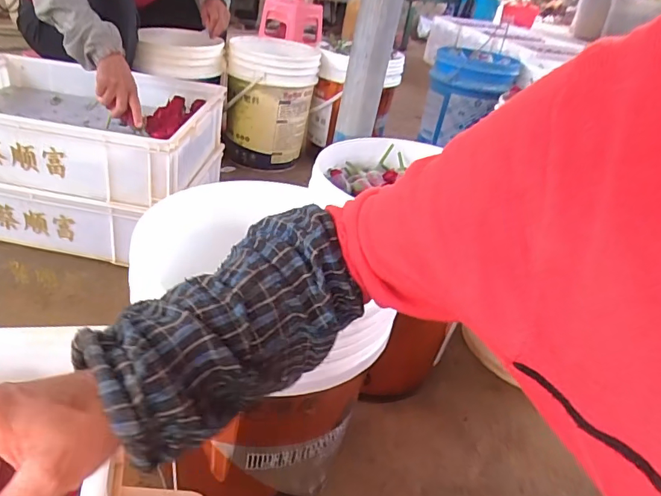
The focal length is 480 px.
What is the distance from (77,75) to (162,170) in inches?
20.93

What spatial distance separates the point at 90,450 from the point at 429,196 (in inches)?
9.12

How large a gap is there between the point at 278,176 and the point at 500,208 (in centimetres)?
147.3

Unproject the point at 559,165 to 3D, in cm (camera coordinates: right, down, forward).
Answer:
(9.5, -3.5, 21.9)

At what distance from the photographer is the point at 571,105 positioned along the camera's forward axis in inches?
8.47

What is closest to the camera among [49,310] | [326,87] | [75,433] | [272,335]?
[75,433]

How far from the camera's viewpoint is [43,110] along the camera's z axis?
1.123 meters

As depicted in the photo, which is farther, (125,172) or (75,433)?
(125,172)

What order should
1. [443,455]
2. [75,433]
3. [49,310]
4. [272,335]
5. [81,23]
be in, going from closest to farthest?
1. [75,433]
2. [272,335]
3. [443,455]
4. [81,23]
5. [49,310]

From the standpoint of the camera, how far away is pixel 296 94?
1.556m

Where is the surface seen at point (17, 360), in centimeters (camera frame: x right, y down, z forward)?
(-29.7, 10.7, 42.3)

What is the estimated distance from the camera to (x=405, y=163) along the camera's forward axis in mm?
893

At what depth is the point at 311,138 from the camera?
177.2cm

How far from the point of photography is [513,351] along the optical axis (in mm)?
271

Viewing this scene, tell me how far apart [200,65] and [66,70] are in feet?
1.222

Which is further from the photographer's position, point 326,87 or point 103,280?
point 326,87

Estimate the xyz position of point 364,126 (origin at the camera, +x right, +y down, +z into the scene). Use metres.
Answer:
(0.067, -0.251, 1.025)

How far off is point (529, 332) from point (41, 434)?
24.9 cm

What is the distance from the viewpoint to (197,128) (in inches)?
39.90

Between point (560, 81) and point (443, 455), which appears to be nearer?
point (560, 81)

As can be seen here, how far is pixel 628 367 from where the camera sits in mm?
212

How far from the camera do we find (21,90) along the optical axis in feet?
3.873

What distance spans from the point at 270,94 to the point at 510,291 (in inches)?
54.26
